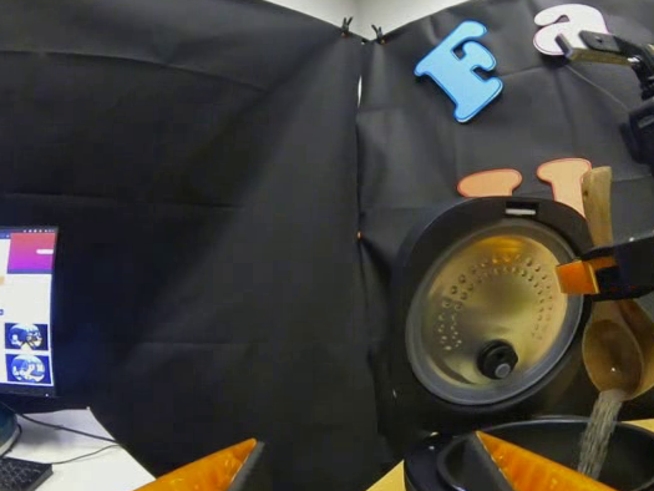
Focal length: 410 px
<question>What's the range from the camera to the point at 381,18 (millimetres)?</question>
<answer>1581 millimetres</answer>
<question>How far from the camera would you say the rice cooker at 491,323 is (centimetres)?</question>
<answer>32.6 centimetres</answer>
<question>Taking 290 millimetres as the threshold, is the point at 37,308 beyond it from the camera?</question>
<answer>yes</answer>
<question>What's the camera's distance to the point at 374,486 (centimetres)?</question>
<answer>43.8 centimetres</answer>
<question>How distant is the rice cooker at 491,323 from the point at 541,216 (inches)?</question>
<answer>4.6 inches</answer>
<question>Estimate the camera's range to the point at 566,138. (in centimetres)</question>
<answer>70.1 centimetres</answer>
